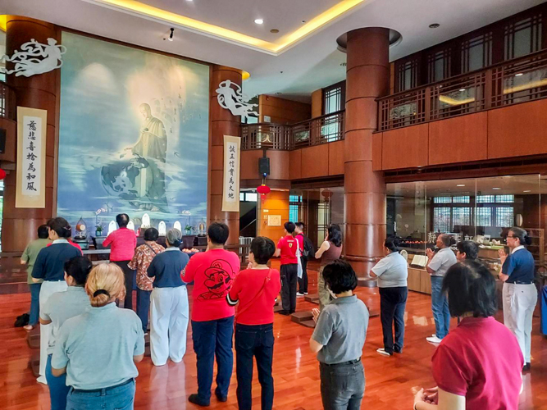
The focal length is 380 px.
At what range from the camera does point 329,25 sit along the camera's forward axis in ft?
26.3

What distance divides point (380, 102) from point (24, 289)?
8.33 metres

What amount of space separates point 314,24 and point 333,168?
3.45m

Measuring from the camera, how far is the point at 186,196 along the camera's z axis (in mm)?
10102

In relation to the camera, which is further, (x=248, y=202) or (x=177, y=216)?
(x=248, y=202)

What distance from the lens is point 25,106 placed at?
7.89m

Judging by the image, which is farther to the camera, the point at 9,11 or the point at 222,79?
the point at 222,79

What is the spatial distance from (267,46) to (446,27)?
164 inches

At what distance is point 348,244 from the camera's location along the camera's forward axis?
339 inches

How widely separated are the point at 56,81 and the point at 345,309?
8883 mm

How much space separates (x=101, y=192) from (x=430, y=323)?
7.47 meters

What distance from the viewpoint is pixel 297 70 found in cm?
1080

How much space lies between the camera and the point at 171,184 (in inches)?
389

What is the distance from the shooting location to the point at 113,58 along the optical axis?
9.15 m

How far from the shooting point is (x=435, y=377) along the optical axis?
49.2 inches

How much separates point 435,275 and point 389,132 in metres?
4.23

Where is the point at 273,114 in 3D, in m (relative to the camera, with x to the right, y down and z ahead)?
(0.00, -3.30, 13.72)

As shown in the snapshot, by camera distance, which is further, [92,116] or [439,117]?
[92,116]

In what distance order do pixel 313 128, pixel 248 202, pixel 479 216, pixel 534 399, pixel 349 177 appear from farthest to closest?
pixel 248 202 > pixel 313 128 > pixel 349 177 > pixel 479 216 > pixel 534 399

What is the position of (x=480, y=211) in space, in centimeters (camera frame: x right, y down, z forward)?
(375, 13, 680)

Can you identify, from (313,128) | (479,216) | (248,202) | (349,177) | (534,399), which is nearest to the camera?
(534,399)

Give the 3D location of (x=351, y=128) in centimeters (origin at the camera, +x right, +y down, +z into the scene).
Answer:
(178, -175, 860)

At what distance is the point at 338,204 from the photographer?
1075 cm
